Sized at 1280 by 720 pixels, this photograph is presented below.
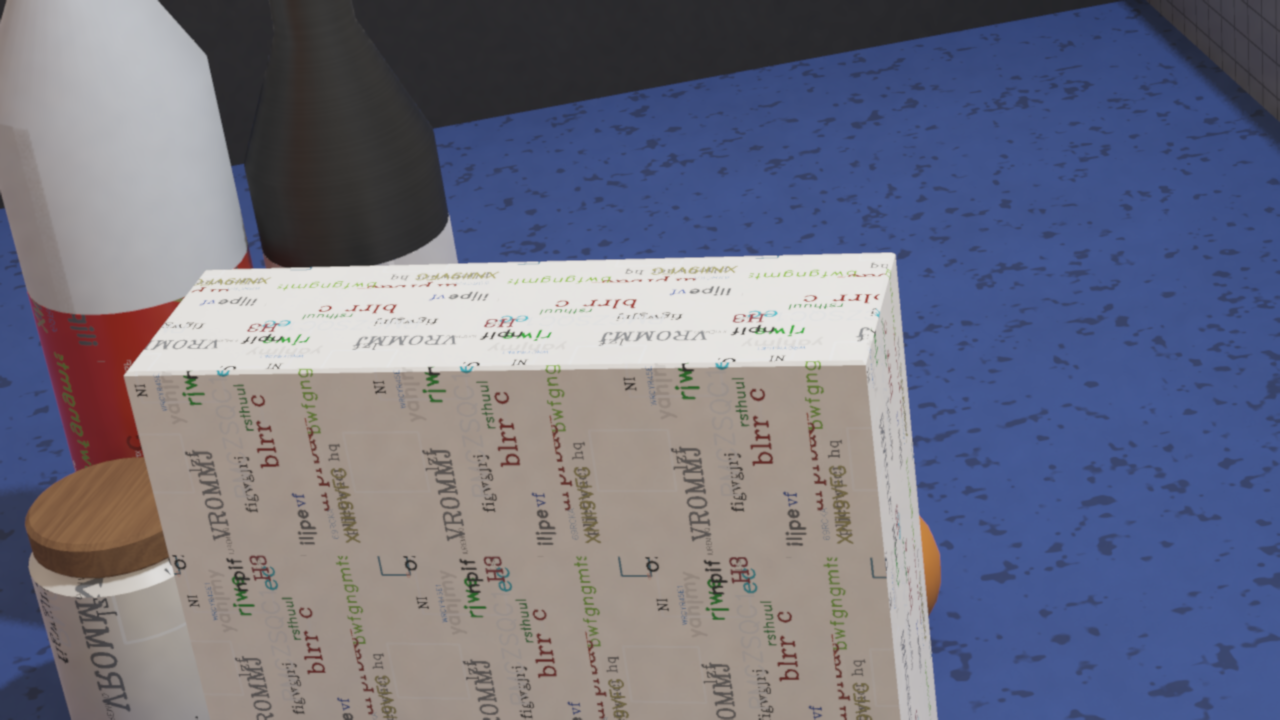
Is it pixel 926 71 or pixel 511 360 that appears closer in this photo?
pixel 511 360

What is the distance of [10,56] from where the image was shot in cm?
94.8

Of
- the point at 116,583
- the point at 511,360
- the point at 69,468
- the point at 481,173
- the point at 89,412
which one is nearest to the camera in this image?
the point at 511,360

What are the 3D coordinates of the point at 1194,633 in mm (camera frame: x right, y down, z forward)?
(210, 103, 967)

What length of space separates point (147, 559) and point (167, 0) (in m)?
0.59

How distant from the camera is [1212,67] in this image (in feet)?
4.75

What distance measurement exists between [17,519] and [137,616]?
0.24m

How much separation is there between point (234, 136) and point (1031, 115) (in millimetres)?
461

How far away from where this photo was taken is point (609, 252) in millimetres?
1334

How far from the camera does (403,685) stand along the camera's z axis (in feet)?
2.09

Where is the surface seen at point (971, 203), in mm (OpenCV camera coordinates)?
(172, -81, 1330)

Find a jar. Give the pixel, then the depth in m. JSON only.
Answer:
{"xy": [112, 597], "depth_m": 0.937}

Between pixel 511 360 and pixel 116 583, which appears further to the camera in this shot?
pixel 116 583

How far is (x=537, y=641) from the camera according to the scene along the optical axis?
62.1cm

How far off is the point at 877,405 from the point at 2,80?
0.48m

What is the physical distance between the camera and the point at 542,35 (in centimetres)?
150.4

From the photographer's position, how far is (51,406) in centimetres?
125.9

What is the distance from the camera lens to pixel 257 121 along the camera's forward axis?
39.14 inches
